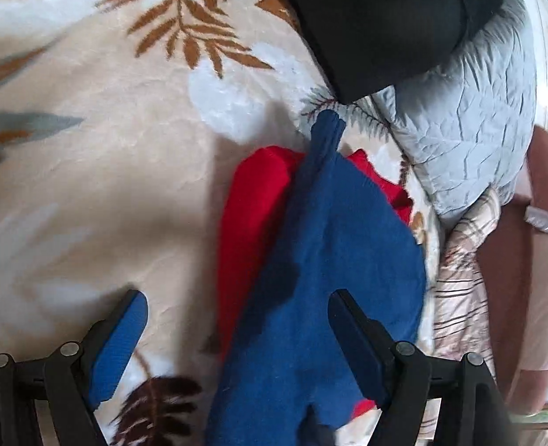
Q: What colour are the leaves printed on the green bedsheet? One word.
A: Cream (the sheet isn't green)
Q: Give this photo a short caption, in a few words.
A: Gripper reaching over cloth on patterned bedding
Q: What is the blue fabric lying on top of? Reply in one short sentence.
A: The blue fabric is lying on top of a red cloth.
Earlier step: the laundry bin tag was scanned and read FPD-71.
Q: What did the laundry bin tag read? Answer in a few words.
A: It read FPD-71.
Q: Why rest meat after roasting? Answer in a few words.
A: So it keeps its juices
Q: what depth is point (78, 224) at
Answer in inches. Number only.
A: 3
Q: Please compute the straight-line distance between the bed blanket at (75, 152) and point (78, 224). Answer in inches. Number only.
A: 1
